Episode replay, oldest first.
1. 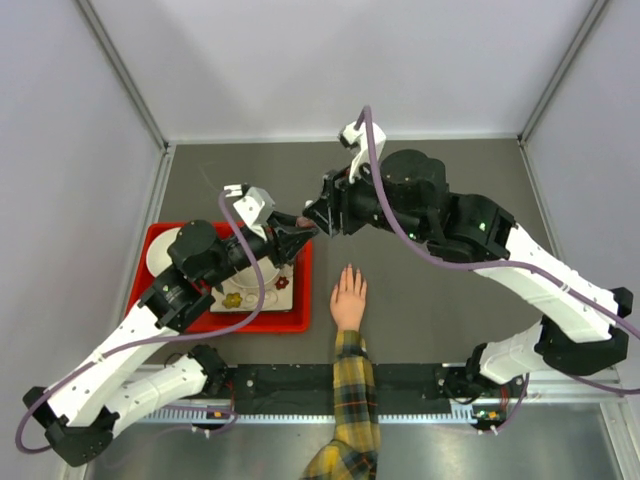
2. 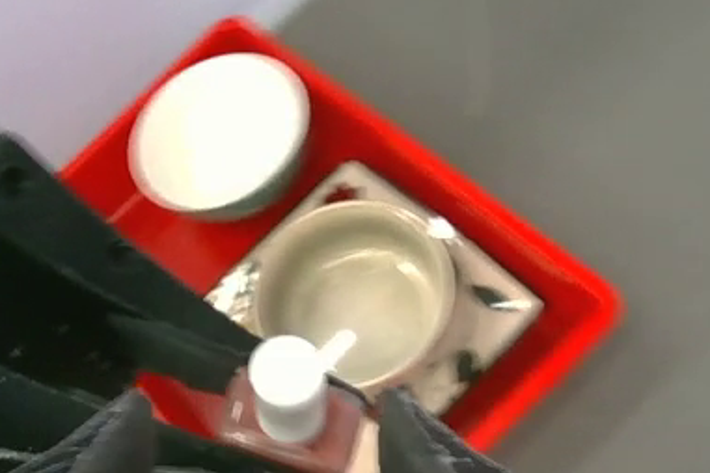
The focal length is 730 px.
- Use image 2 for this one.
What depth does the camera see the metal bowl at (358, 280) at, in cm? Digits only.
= 57.4
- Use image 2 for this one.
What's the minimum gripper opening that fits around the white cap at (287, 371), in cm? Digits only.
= 1.8
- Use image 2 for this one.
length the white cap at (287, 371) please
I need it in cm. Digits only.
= 2.7
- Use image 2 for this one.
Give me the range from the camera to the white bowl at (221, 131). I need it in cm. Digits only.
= 63.0
